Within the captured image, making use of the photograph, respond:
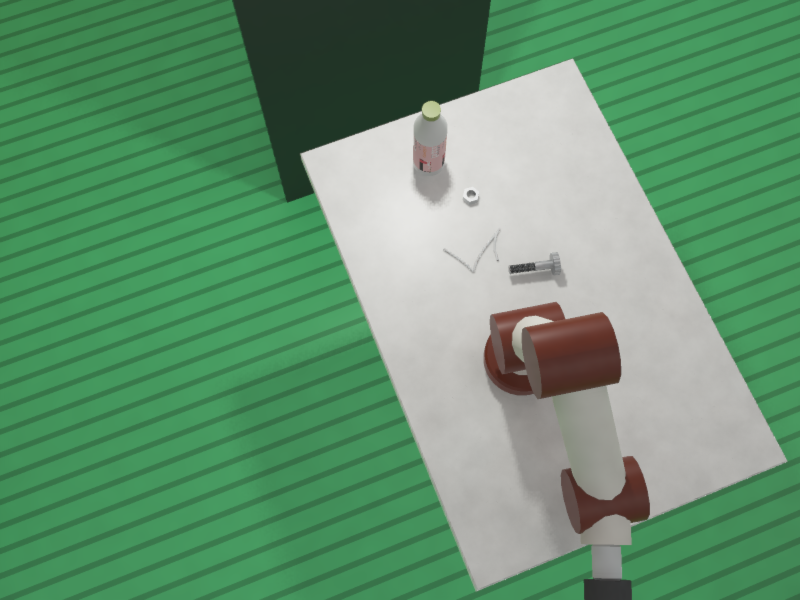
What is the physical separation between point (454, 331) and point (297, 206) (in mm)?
1152

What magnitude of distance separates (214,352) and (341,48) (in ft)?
2.879

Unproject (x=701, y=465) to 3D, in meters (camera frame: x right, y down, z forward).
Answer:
(0.477, 0.262, 1.511)

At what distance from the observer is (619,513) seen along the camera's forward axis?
1.342 metres

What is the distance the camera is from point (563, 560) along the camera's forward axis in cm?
231.3

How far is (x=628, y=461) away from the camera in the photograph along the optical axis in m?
1.369

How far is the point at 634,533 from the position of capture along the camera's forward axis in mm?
2333

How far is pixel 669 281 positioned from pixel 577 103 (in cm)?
37.1

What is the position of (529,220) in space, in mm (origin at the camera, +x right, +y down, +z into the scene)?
(225, -138, 1655)

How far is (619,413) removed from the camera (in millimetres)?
1540

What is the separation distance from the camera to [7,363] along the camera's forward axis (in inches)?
97.88

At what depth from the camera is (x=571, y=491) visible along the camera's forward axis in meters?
1.358

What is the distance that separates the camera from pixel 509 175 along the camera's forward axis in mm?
1684

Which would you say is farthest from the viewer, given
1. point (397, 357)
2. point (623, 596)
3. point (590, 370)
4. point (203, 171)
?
point (203, 171)

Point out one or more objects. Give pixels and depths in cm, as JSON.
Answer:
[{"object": "bottle", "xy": [429, 140], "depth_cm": 156.6}]

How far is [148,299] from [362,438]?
686mm

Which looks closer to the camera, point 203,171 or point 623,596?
point 623,596
